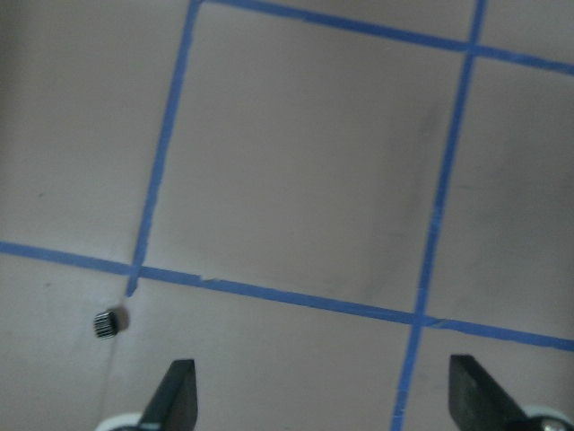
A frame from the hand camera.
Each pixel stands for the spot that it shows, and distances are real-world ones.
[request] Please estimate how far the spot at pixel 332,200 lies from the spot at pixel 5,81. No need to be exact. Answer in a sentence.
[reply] It comes to 296 mm.
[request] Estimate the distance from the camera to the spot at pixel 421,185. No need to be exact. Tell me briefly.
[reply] Roughly 361 mm.
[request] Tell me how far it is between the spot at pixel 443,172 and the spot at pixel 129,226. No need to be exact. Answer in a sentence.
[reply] I get 274 mm.
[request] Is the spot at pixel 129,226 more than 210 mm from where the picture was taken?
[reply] yes
